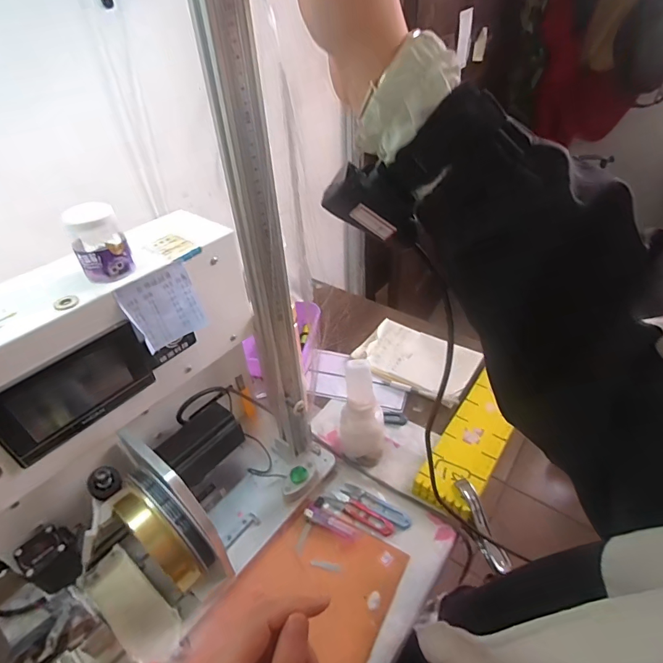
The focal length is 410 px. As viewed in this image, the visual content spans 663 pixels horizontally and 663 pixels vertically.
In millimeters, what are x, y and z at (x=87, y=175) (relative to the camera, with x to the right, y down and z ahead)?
(-374, -240, 632)

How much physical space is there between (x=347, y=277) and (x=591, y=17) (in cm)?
124.9

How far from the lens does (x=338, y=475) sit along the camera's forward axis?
0.602m

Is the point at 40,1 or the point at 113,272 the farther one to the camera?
the point at 40,1

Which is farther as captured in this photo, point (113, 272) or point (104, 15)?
point (104, 15)

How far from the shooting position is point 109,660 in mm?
420

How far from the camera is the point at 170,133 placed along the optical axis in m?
0.667

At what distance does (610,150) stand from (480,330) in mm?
1785

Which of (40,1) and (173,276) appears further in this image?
(40,1)

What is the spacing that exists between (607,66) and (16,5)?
5.686 feet

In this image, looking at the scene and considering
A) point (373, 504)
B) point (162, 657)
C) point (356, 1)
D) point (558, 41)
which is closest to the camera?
point (356, 1)

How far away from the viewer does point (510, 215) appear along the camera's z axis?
252 mm

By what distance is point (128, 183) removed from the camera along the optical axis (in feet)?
2.156

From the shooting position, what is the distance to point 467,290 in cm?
28.5

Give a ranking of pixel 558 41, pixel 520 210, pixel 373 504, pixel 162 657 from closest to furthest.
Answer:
pixel 520 210 → pixel 162 657 → pixel 373 504 → pixel 558 41

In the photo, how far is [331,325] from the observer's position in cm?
90.1

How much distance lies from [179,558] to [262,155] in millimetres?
368

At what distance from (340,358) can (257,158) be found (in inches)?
19.25

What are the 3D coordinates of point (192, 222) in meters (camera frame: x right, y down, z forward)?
(-0.163, -0.128, 0.481)

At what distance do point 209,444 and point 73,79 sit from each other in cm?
53.9

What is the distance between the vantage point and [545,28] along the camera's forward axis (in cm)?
154.2

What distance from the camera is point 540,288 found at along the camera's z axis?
25.6 centimetres

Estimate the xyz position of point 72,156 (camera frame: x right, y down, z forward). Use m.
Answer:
(-0.387, -0.261, 0.614)
